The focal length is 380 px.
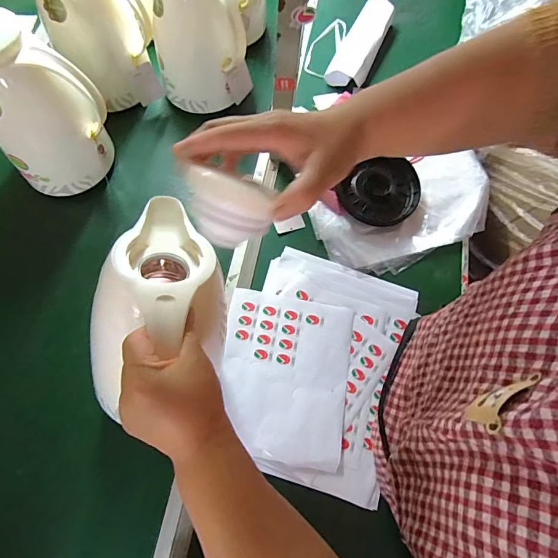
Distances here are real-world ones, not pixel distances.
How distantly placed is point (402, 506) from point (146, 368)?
0.25 m

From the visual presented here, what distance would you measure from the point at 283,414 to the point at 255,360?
3.27 inches

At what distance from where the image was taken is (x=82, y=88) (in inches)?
19.55

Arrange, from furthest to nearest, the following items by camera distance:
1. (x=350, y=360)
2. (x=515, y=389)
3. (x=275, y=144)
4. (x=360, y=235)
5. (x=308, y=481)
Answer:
(x=360, y=235) → (x=350, y=360) → (x=308, y=481) → (x=275, y=144) → (x=515, y=389)

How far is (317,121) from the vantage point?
28.2 centimetres

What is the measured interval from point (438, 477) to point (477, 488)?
0.162ft

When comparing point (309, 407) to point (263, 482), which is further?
point (309, 407)

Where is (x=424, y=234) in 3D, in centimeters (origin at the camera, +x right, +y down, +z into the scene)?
(23.8, -7.4, 64.4)

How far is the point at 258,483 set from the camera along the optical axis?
28.6 centimetres

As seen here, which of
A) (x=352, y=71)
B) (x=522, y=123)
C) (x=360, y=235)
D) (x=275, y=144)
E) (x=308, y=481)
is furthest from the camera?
(x=352, y=71)

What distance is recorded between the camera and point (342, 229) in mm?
633

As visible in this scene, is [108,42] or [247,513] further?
[108,42]

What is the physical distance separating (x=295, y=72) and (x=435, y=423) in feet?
1.50

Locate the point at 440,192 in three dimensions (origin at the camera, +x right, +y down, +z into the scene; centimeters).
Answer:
(27.8, -15.0, 67.9)

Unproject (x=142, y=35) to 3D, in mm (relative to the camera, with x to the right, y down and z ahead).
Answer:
(-233, -413, 615)

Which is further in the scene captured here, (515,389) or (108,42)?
(108,42)

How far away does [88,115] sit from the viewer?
0.57 m

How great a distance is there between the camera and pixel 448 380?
33.1 cm

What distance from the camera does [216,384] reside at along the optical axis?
0.978 ft

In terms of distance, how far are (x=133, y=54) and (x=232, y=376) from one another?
1.887 ft

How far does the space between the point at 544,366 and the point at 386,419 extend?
0.664 feet

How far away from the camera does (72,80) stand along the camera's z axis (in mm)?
483

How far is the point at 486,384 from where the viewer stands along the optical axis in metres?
0.28
